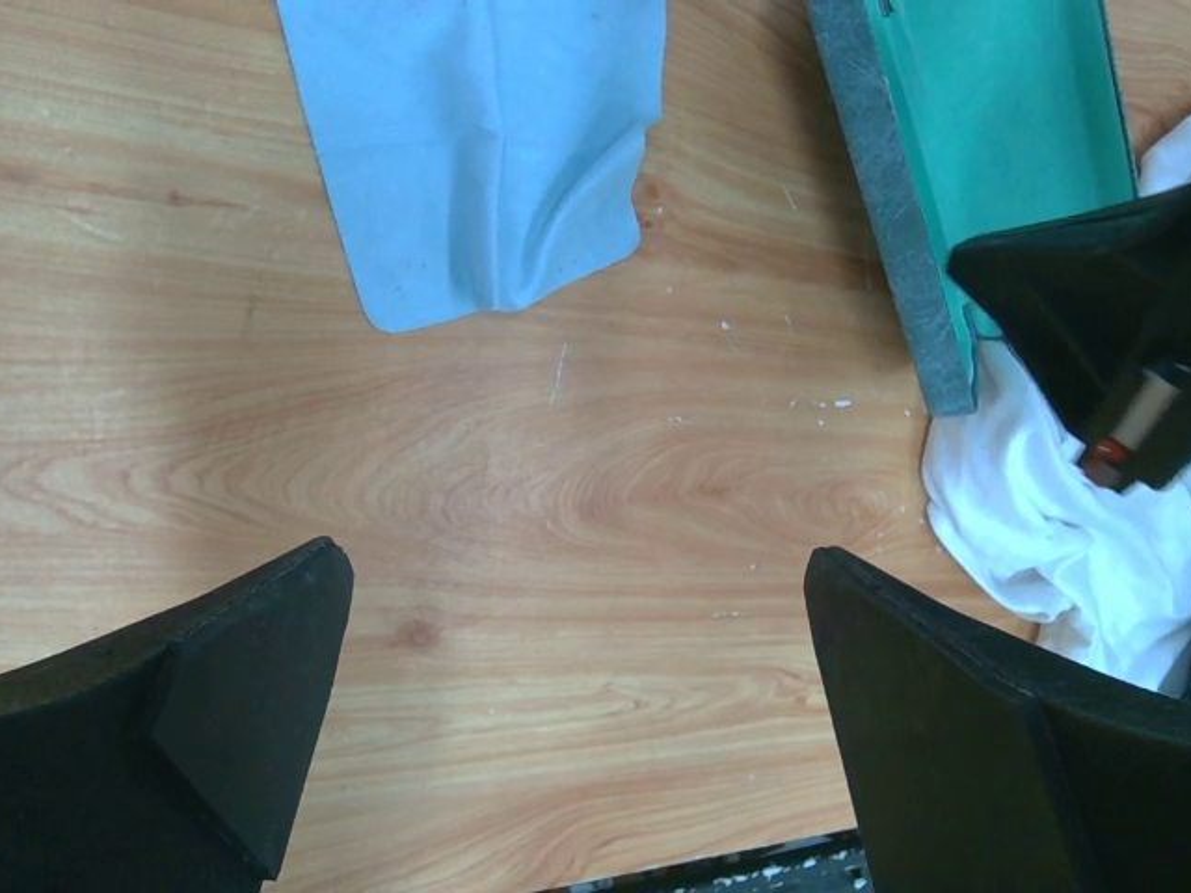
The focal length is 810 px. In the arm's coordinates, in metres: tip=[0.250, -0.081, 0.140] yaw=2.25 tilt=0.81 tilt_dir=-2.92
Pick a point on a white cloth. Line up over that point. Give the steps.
White cloth: pixel (1091, 557)
Spot straight below the gripper: (410, 447)
Error right in the image ~ 0.340 m
Error up in the image ~ -0.071 m
Image right, in the arm's axes = (cos(yaw), sin(yaw)) = (cos(2.25), sin(2.25)) = (-0.628, 0.778)
Image up, in the arm's axes = (-sin(yaw), cos(yaw)) = (-0.778, -0.628)
Move = error right * image right + error up * image up = 0.340 * (-0.628, 0.778) + (-0.071) * (-0.778, -0.628) = (-0.158, 0.309) m
New position = tip + move = (0.250, -0.081) + (-0.158, 0.309) = (0.092, 0.228) m
Distance to move = sqrt((-0.158)**2 + 0.309**2) = 0.347 m
Lined up already (within 0.02 m)? 0.347 >= 0.02, so no
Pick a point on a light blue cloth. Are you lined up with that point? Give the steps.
Light blue cloth: pixel (482, 101)
Spot straight below the gripper: (410, 447)
Error right in the image ~ 0.023 m
Error up in the image ~ 0.111 m
Image right, in the arm's axes = (cos(yaw), sin(yaw)) = (cos(2.25), sin(2.25)) = (-0.628, 0.778)
Image up, in the arm's axes = (-sin(yaw), cos(yaw)) = (-0.778, -0.628)
Move = error right * image right + error up * image up = 0.023 * (-0.628, 0.778) + 0.111 * (-0.778, -0.628) = (-0.101, -0.052) m
New position = tip + move = (0.250, -0.081) + (-0.101, -0.052) = (0.149, -0.133) m
Distance to move = sqrt((-0.101)**2 + (-0.052)**2) = 0.114 m
Lined up (within 0.02 m)? 0.114 >= 0.02, so no
